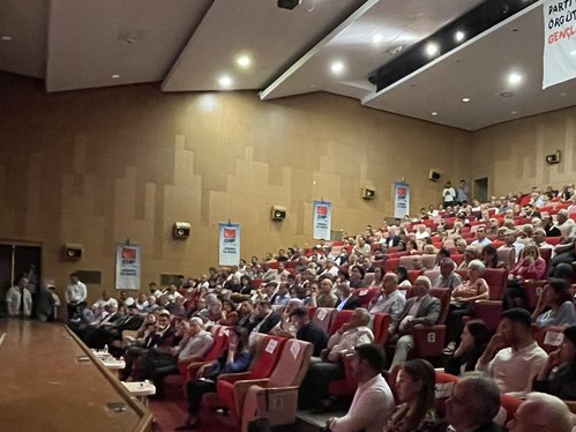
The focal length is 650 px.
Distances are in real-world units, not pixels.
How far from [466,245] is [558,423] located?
5944 millimetres

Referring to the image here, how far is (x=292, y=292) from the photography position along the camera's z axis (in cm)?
701

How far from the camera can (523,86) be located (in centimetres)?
1184

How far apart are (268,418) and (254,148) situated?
31.8 ft

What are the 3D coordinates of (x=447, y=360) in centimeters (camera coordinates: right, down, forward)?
(100, 91, 392)

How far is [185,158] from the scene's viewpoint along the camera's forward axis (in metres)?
12.4

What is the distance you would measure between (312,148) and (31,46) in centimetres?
550

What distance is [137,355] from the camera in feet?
22.5

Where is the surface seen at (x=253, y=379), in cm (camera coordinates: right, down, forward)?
(-22, 108, 425)

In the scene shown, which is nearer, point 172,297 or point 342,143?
point 172,297

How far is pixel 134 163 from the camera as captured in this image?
12006 mm

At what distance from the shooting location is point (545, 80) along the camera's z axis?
718cm

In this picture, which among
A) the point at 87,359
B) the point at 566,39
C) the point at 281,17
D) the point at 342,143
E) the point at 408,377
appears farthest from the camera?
the point at 342,143

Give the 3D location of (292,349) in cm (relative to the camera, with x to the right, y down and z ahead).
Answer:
(4, 84, 404)

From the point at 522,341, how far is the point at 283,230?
34.3 feet

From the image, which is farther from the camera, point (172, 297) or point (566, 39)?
point (172, 297)

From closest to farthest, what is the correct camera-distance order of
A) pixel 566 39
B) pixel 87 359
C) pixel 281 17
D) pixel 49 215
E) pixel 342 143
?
pixel 87 359
pixel 566 39
pixel 281 17
pixel 49 215
pixel 342 143

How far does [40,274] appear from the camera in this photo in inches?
441

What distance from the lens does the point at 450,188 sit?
14.4 meters

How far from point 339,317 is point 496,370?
2.32 meters

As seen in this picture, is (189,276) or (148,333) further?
(189,276)

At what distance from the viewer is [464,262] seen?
611 centimetres

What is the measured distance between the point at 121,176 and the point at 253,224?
2523mm
